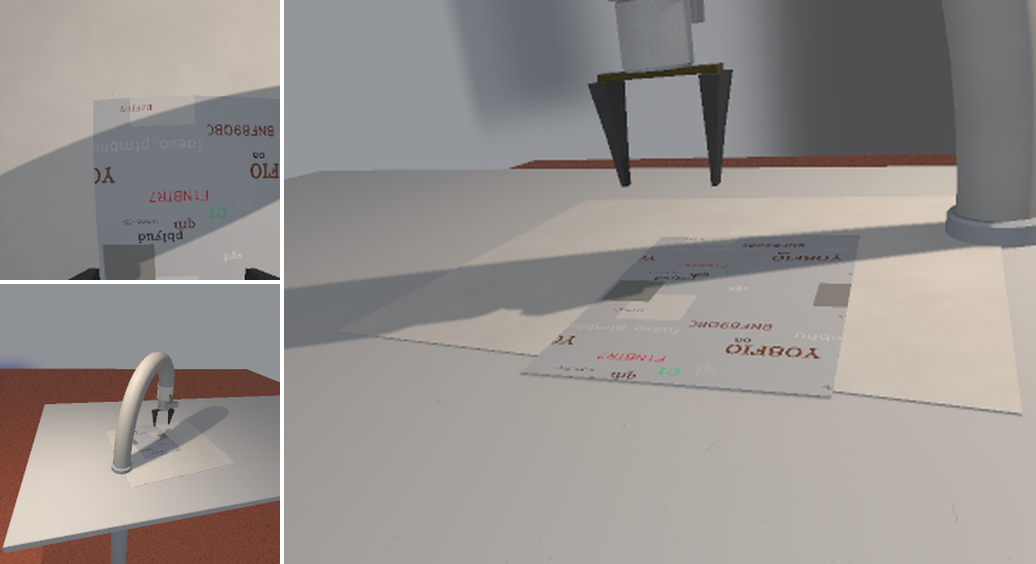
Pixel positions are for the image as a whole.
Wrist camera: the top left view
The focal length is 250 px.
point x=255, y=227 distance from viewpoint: 193 mm.
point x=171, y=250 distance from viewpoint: 196 mm.
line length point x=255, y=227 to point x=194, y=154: 84 mm.
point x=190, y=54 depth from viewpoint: 222 mm.
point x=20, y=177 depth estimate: 218 mm.
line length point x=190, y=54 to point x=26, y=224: 218 mm.
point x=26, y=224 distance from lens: 211 mm.
